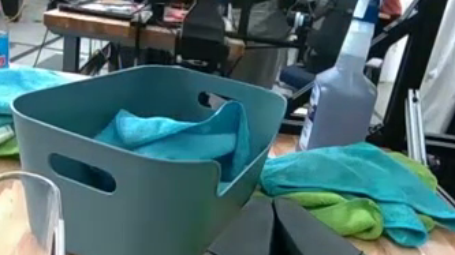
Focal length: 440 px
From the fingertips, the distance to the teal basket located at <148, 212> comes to 246 millimetres.
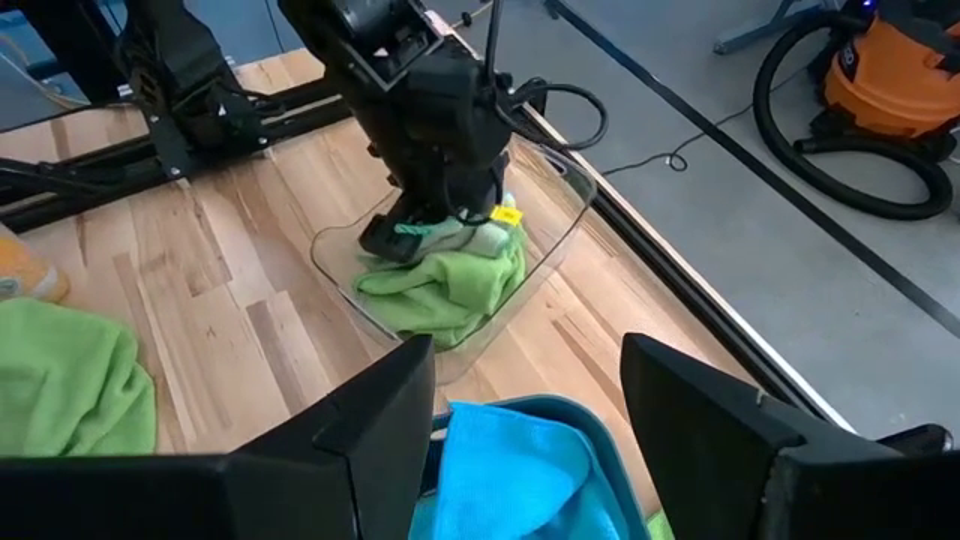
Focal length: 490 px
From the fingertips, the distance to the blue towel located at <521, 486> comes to 249 millimetres.
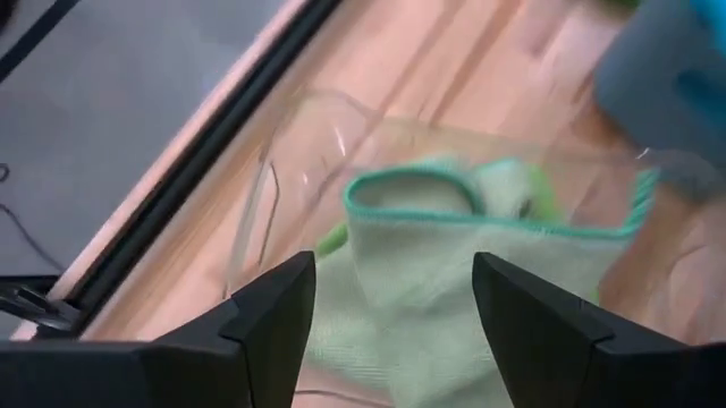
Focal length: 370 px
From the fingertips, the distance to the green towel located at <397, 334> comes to 101 millimetres.
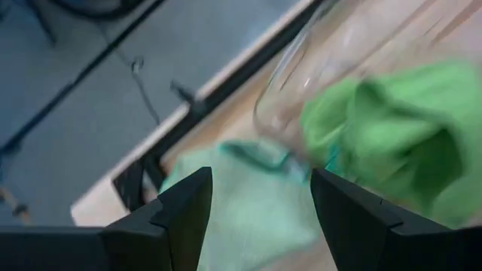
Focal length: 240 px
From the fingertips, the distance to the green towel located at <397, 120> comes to 169 millimetres.
